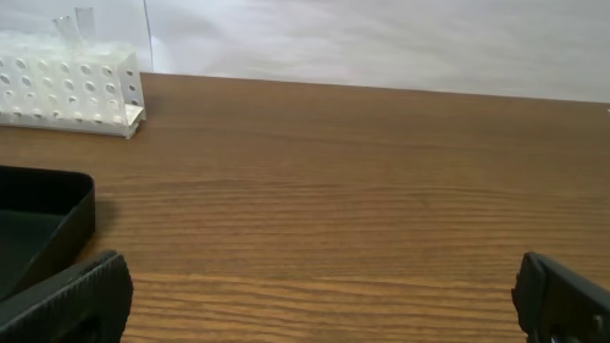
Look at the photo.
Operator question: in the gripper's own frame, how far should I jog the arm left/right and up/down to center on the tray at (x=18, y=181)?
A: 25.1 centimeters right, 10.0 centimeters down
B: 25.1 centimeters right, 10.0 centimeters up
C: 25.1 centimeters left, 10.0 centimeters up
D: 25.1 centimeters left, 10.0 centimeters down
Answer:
D: 25.1 centimeters left, 10.0 centimeters down
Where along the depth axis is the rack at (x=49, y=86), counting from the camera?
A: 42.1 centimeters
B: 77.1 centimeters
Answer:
A: 42.1 centimeters
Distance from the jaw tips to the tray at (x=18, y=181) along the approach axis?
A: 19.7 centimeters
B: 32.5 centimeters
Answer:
A: 19.7 centimeters
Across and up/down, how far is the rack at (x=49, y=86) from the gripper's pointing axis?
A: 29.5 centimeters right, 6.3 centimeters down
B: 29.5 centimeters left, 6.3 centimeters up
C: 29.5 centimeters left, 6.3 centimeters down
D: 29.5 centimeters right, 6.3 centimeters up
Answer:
C: 29.5 centimeters left, 6.3 centimeters down
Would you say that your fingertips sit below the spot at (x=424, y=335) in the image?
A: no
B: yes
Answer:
A: no
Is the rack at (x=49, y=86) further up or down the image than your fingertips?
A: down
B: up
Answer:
B: up
